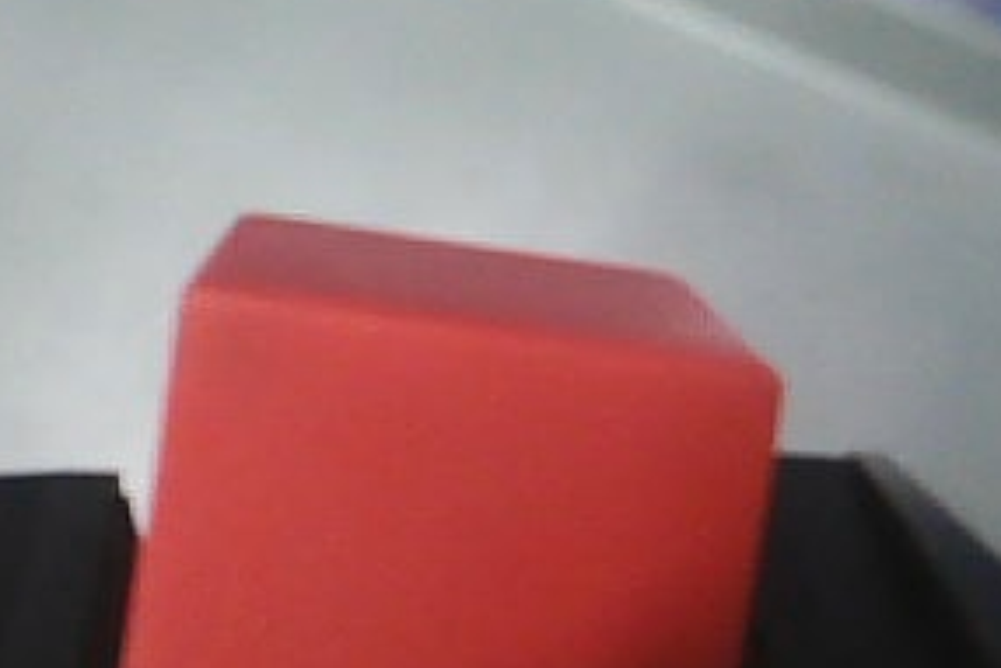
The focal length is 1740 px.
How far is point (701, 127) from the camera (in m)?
0.267
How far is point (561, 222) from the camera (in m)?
0.266
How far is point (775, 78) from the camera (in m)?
0.268
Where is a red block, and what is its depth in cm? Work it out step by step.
Pixel: (442, 617)
Endpoints: (148, 539), (744, 629)
Size in the image = √((744 − 148)² + (629 − 539)²) = 603 px
Actual size ≈ 3.2 cm
Depth = focal length × actual size / size in the image = 1740 × 3.2 / 603 = 9.2 cm
